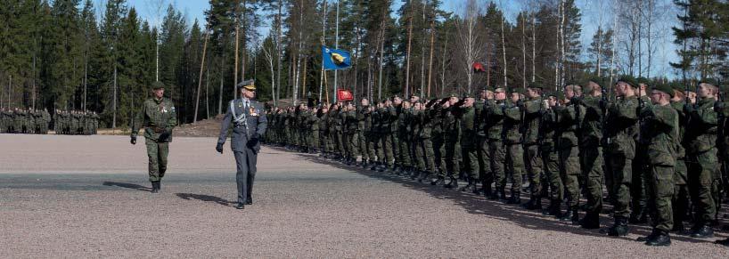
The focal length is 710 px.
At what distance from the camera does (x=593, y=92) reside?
30.0 ft

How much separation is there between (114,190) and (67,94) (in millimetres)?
72322

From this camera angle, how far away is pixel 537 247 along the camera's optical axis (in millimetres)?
7449

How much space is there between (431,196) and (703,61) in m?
35.6

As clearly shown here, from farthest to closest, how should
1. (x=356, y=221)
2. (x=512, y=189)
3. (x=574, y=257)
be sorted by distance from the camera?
(x=512, y=189) > (x=356, y=221) > (x=574, y=257)

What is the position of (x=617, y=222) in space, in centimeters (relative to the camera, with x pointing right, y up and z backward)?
(298, -111, -835)

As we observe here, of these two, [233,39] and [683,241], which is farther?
[233,39]

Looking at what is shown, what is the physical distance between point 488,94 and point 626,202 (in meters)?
4.23

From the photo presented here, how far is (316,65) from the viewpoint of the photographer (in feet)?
248

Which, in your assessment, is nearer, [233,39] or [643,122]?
[643,122]

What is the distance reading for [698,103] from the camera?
8812mm

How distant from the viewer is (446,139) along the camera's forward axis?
14.2 m

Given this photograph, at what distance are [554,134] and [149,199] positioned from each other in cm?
622

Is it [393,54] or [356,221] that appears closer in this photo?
[356,221]

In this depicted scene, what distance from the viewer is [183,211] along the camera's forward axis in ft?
32.1

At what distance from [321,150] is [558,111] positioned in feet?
55.3

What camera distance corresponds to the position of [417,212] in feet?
33.2

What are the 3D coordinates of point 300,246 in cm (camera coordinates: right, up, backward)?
(-65, -120, -725)

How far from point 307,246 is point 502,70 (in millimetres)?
57570

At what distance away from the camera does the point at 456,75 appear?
61.6 meters

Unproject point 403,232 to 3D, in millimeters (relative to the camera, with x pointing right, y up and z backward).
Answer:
(452, -1205, -8242)

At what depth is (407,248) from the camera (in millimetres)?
7227

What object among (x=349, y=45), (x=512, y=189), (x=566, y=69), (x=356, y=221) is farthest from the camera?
(x=349, y=45)
